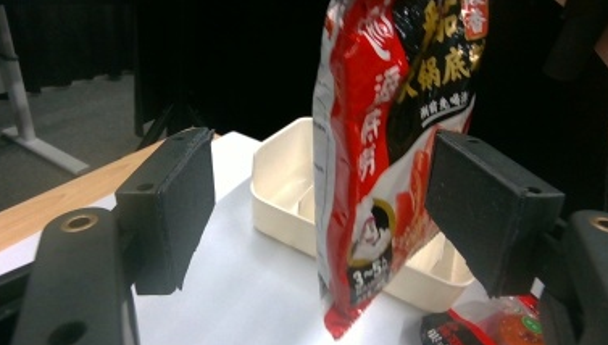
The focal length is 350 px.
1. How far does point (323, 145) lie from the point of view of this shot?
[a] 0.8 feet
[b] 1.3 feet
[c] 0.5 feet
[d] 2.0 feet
[c] 0.5 feet
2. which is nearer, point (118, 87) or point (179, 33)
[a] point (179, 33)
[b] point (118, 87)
[a] point (179, 33)
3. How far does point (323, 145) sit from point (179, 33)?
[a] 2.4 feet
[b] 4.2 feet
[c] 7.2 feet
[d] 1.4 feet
[b] 4.2 feet
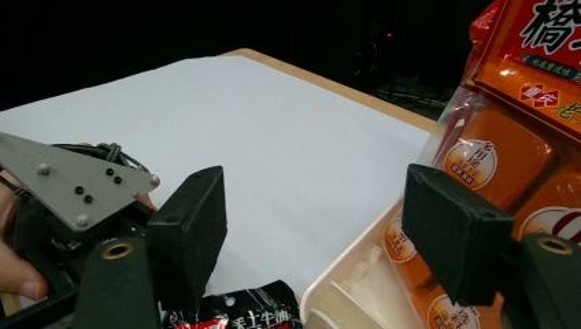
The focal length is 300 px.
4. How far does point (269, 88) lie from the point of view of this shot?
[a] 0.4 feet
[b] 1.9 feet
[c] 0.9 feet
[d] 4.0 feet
[b] 1.9 feet
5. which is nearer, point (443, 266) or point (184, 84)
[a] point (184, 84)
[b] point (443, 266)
[b] point (443, 266)
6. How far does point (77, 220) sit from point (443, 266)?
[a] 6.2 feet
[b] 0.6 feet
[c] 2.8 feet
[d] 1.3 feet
[b] 0.6 feet
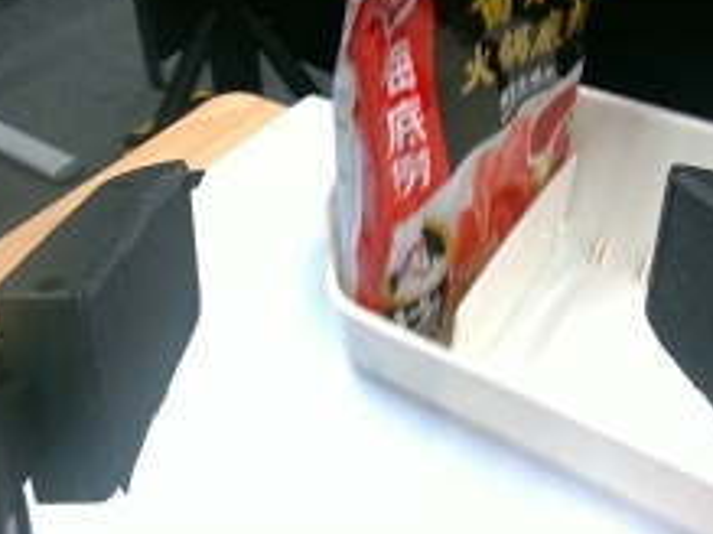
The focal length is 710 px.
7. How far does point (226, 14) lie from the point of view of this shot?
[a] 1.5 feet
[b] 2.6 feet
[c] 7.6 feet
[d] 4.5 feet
[d] 4.5 feet
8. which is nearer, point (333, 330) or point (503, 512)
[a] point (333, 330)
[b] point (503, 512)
[b] point (503, 512)
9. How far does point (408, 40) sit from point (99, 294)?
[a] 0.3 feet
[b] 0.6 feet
[b] 0.6 feet
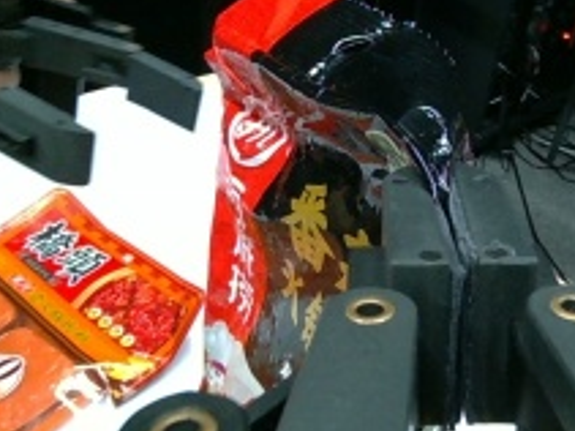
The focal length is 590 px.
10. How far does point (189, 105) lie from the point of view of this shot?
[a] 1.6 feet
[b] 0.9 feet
[b] 0.9 feet
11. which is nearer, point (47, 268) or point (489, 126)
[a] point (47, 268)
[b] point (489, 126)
[a] point (47, 268)
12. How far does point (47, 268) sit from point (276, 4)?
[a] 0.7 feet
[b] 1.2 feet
[b] 1.2 feet
